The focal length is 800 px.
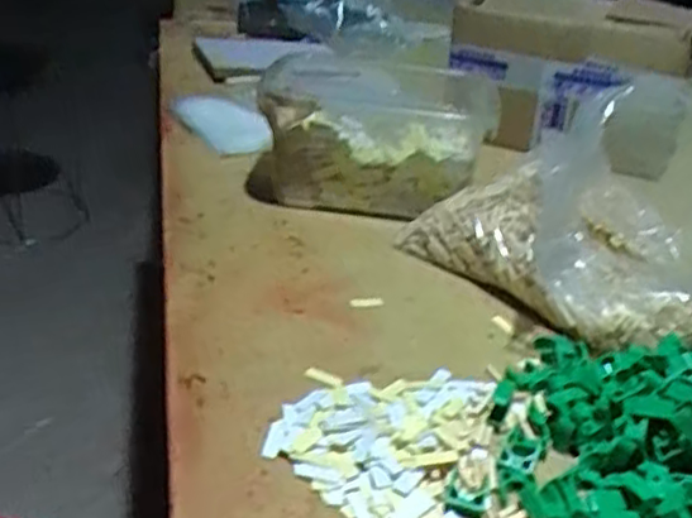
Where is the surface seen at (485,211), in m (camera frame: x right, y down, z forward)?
(0.123, -0.042, 0.706)

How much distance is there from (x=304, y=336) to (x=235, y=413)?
103 millimetres

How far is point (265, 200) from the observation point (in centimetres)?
80.8

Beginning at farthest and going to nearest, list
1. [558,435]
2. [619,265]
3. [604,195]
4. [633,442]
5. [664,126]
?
1. [664,126]
2. [604,195]
3. [619,265]
4. [558,435]
5. [633,442]

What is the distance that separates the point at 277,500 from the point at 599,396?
22.4cm

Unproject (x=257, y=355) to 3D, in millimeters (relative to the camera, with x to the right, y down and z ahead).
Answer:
(-65, 71, 592)

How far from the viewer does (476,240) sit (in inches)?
27.38

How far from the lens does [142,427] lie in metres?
1.688

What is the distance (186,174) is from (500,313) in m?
0.342

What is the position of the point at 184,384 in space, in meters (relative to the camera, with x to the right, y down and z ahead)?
(-0.109, 0.085, 0.548)

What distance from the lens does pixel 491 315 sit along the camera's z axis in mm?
665

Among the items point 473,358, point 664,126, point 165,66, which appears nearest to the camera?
point 473,358

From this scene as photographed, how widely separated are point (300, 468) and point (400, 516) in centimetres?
6.9

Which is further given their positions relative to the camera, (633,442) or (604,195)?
(604,195)

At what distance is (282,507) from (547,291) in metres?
0.294

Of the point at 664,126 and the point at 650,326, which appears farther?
the point at 664,126

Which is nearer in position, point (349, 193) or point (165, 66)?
point (349, 193)

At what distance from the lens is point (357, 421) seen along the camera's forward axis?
0.523 m

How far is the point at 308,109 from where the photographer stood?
73.5cm

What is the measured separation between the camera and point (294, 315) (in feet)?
2.117

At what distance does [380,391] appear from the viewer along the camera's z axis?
56.2cm

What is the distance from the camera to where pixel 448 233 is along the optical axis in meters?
0.720

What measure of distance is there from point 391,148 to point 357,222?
3.37 inches
